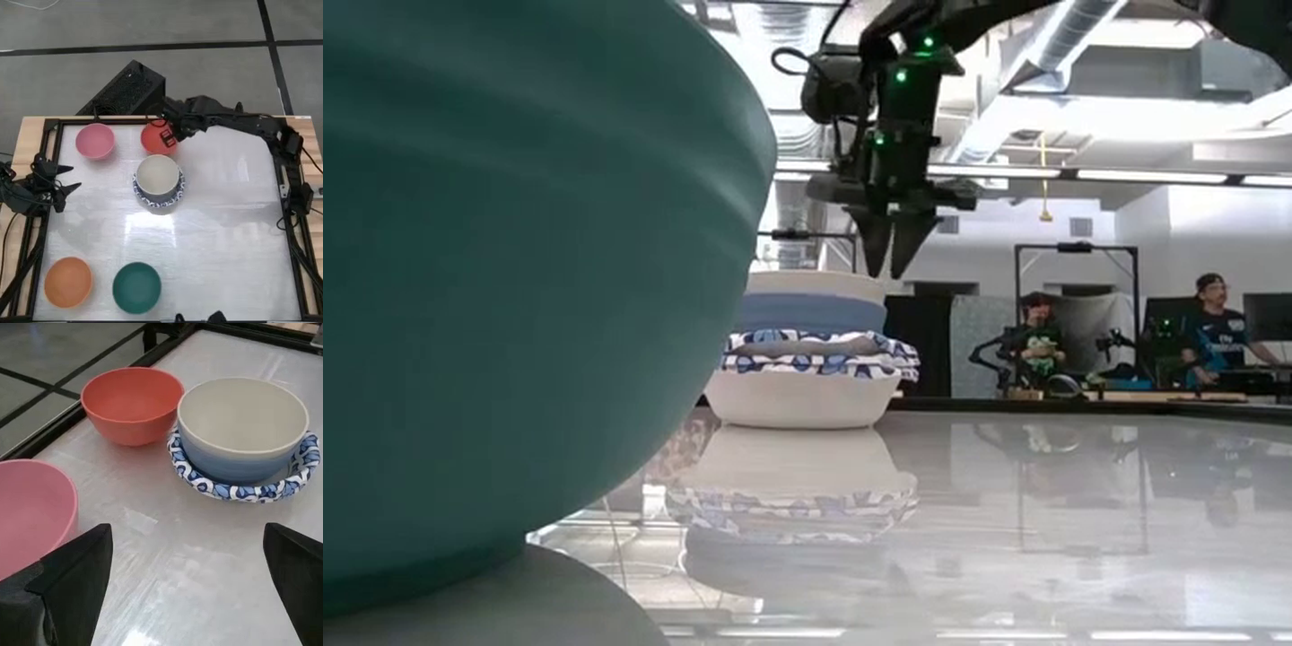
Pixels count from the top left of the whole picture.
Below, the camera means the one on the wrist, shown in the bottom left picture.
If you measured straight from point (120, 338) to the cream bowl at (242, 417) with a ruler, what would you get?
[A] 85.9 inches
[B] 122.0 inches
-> [B]
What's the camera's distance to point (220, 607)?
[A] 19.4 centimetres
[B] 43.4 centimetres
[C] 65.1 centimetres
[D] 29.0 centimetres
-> [D]
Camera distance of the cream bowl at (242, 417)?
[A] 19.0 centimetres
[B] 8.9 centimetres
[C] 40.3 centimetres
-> [C]
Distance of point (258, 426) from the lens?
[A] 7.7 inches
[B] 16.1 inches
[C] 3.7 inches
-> [B]
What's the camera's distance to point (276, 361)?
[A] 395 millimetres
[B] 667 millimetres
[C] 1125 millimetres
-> [B]
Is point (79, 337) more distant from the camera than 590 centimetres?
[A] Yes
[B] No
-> [B]
